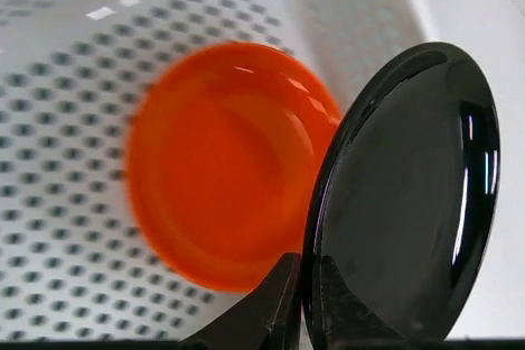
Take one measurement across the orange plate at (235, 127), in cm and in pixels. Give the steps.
Physical size ≈ 14.4 cm
Opposite edges: (189, 278), (259, 45)
Size in pixels = √((259 - 189)² + (278 - 45)²) = 243 px
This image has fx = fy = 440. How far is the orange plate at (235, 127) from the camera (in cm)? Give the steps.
Distance from the camera = focal length · physical size / size in pixels = 440 · 14.4 / 243 = 26.1 cm
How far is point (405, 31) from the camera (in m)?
0.260
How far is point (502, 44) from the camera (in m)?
0.438
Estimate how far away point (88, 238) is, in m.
0.245
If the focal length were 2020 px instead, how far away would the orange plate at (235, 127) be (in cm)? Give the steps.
Distance from the camera = focal length · physical size / size in pixels = 2020 · 14.4 / 243 = 119.7 cm
